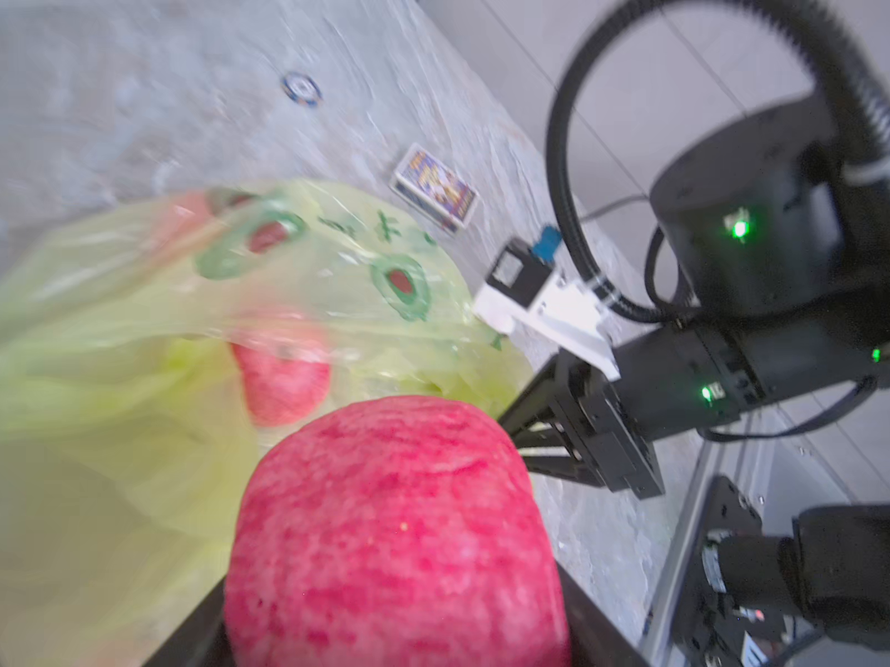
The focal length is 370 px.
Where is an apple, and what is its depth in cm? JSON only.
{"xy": [391, 537], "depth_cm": 6.4}
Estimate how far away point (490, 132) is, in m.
0.490
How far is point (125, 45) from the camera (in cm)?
31.6
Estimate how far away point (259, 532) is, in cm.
7.0
